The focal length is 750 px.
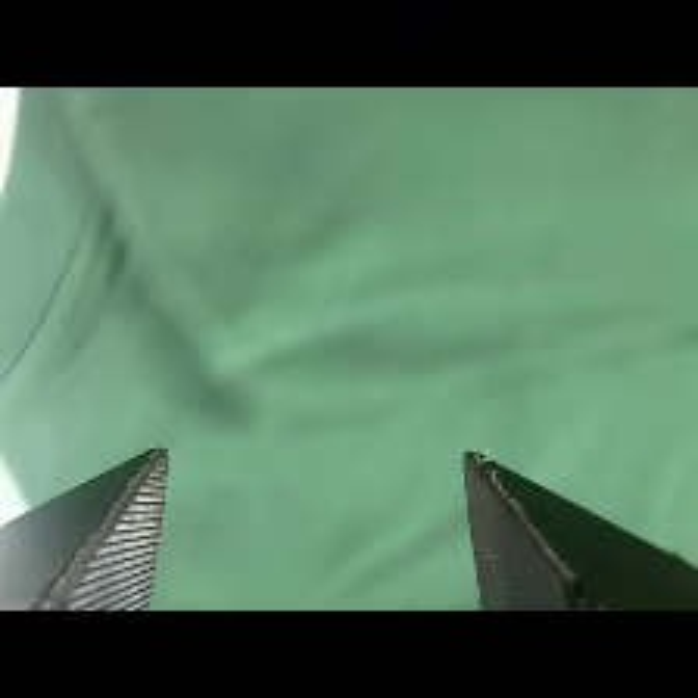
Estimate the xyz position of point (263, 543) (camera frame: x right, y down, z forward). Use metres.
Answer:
(-0.022, 0.066, 0.269)

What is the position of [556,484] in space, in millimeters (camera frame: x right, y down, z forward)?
(87, 46, 281)

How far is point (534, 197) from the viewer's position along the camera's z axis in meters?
0.22

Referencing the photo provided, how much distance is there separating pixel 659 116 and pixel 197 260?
14.0cm

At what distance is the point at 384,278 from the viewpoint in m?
0.23

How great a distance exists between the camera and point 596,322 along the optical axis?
248mm

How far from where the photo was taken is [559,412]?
0.868ft

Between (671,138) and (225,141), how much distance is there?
131 millimetres

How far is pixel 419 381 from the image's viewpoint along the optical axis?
0.810 feet

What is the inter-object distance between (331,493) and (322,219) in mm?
100

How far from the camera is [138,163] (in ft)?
0.65

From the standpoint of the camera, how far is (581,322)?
247 mm

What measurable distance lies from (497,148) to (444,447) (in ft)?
0.34

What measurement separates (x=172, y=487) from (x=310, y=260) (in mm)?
91

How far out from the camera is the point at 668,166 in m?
0.23

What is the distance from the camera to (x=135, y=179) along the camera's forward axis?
0.20 metres

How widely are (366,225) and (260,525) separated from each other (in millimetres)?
114

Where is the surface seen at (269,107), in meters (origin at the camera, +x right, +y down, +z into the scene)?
(-0.015, -0.067, 0.197)
